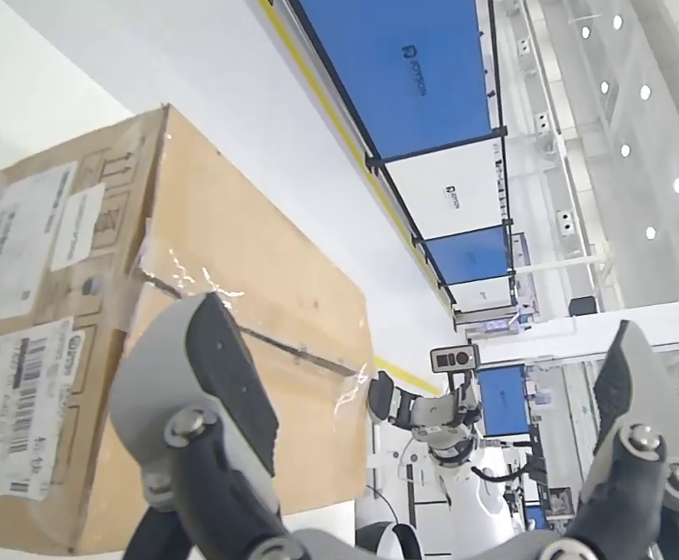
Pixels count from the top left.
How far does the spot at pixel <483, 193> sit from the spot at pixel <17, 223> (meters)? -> 3.83
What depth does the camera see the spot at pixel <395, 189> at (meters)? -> 3.68
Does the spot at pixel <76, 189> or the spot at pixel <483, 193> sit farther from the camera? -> spot at pixel <483, 193>
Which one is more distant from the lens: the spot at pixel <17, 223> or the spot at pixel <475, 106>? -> spot at pixel <475, 106>
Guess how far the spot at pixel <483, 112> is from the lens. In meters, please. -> 2.83
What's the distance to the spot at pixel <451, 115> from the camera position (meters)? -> 2.89
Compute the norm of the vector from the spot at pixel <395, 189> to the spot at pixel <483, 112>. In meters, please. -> 1.07
